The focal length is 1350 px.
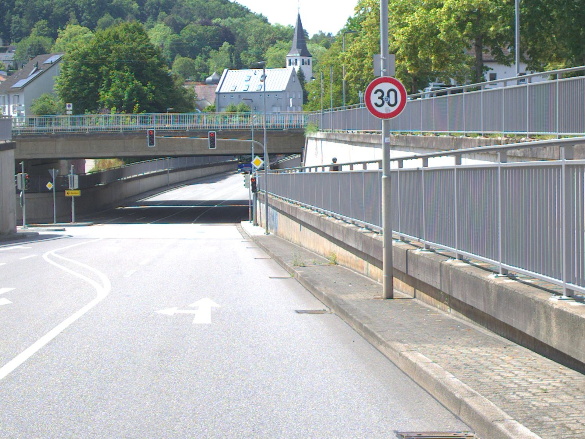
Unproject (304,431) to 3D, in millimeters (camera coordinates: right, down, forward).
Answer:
(77, 1392, 8940)

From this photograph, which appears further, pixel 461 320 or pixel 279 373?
pixel 461 320

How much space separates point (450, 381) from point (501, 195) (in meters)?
3.91

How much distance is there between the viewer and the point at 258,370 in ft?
40.0

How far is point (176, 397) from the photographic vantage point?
34.2 ft

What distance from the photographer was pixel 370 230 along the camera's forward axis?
25228 millimetres

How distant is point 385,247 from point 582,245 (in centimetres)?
1188

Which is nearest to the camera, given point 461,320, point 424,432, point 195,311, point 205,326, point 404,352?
point 424,432

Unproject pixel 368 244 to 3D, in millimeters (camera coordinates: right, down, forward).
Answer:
(1434, 478, 25567)

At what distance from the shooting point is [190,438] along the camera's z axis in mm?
8725

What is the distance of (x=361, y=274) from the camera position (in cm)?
2547

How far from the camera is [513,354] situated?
12.1m

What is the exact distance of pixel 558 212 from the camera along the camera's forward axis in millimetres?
11578

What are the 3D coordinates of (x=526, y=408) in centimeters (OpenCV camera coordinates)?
(156, 125, 903)

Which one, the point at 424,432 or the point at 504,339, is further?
the point at 504,339

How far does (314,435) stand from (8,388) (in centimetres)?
321

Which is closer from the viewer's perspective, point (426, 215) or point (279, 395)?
point (279, 395)

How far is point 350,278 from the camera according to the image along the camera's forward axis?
955 inches

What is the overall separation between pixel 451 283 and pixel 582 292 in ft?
17.8

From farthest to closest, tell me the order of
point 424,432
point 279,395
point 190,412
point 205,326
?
point 205,326 > point 279,395 > point 190,412 > point 424,432

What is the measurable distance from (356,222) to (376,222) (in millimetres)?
3561

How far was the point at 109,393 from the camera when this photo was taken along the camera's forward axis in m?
10.6

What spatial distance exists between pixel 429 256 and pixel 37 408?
349 inches
